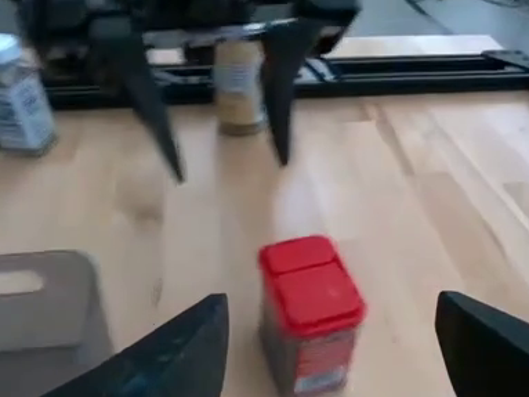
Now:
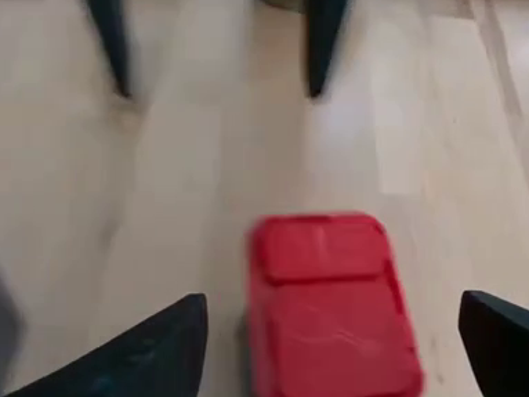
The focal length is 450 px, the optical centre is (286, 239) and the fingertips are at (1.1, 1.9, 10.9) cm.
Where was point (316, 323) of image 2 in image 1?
[303, 288]
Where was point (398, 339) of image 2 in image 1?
[348, 288]
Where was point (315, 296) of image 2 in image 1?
[300, 276]
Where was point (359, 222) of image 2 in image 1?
[317, 239]
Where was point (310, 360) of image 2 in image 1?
[304, 304]
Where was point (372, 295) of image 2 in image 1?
[330, 271]
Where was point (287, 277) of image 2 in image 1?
[283, 270]
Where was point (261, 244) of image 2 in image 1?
[265, 258]
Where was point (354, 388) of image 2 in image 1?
[330, 312]
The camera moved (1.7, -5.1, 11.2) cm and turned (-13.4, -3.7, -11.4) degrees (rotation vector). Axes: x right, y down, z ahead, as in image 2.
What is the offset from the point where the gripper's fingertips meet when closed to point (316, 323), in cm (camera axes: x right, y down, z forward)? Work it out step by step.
Match in image 1: (303, 288)
Lens distortion: small
Without the rotation = (303, 288) rotated by (13.4, 3.7, 11.4) degrees = (333, 188)
Shift in y = 188 - 323 = -135 px
Pixels from centre = 188 - 239 = -51 px
Depth = (focal length * move down - pixels from centre * move ahead) / shift = (450 * (-5.1) - (-51) * 11.2) / (-135) = (-2295 - (-571.2)) / (-135) = -1723.8 / (-135) = 12.8 cm
Right of the camera = (x - centre x) * depth / focal length = (316 - 286) * 12.8 / 450 = 0.9 cm
Down from the camera = (y - centre y) * depth / focal length = (323 - 239) * 12.8 / 450 = 2.4 cm
From the fingertips = (right, down, depth) - fingertips = (0.9, 2.4, 12.8) - (1.1, 1.9, 10.9) = (-0.2, 0.5, 1.9) cm
Between the fingers? no
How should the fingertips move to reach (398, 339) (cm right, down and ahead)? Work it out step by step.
Match in image 1: (348, 288)
Lens distortion: small
Without the rotation = (348, 288) rotated by (13.4, 3.7, 11.4) degrees = (377, 197)
Shift in y = 197 - 339 = -142 px
Pixels from centre = 197 - 239 = -42 px
Depth = (focal length * move down - pixels from centre * move ahead) / shift = (450 * (-5.1) - (-42) * 11.2) / (-142) = (-2295 - (-470.4)) / (-142) = -1824.6 / (-142) = 12.8 cm
Right of the camera = (x - centre x) * depth / focal length = (398 - 286) * 12.8 / 450 = 3.2 cm
Down from the camera = (y - centre y) * depth / focal length = (339 - 239) * 12.8 / 450 = 2.8 cm
From the fingertips = (right, down, depth) - fingertips = (3.2, 2.8, 12.8) - (1.1, 1.9, 10.9) = (2.1, 0.9, 1.9) cm
Between the fingers? maybe
